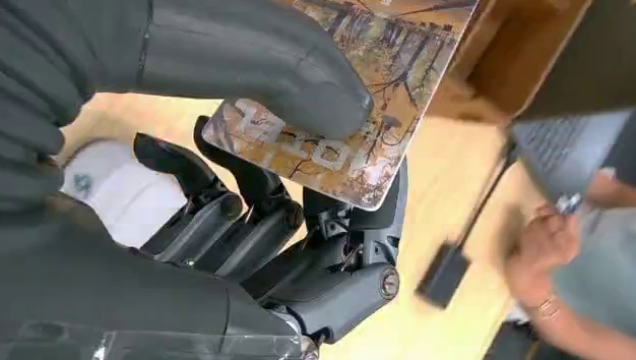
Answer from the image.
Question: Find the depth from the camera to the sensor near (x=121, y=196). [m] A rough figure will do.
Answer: 0.28 meters

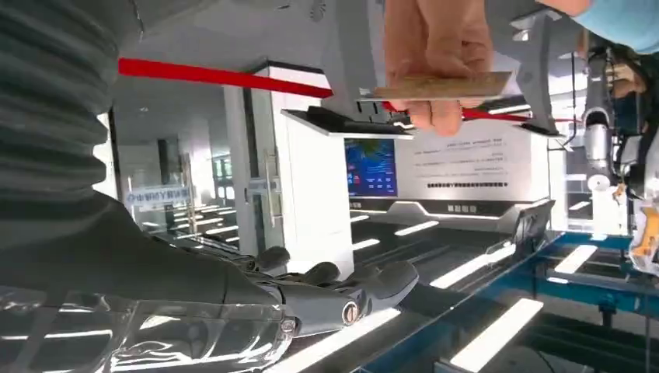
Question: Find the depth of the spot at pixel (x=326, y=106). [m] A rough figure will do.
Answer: 1.26 meters

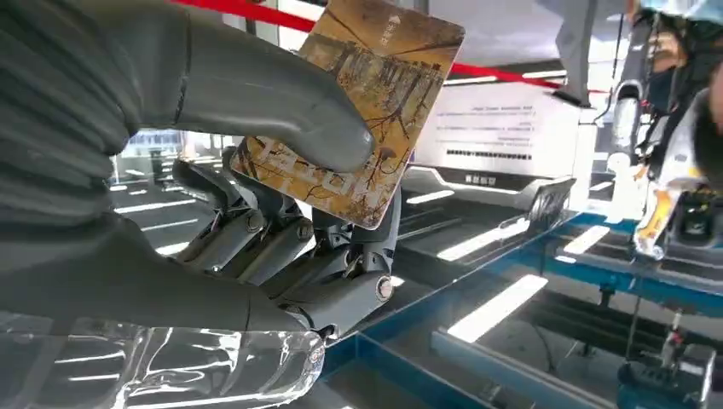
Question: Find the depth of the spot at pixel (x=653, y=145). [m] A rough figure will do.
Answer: 1.46 meters

